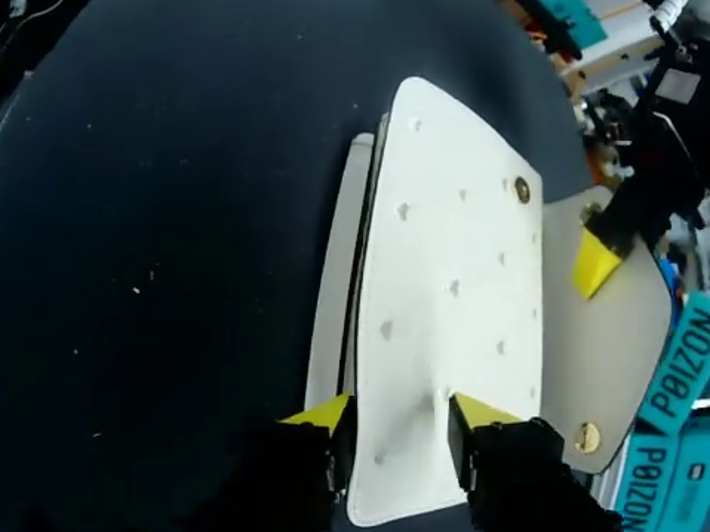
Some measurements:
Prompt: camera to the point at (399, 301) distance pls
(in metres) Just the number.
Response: 0.117

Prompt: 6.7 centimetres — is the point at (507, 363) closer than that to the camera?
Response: No

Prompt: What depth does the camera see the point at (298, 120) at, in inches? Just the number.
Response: 6.9

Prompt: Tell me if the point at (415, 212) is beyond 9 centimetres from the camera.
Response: Yes

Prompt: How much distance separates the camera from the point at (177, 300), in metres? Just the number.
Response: 0.130

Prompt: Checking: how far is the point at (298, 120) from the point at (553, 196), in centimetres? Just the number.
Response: 32.0

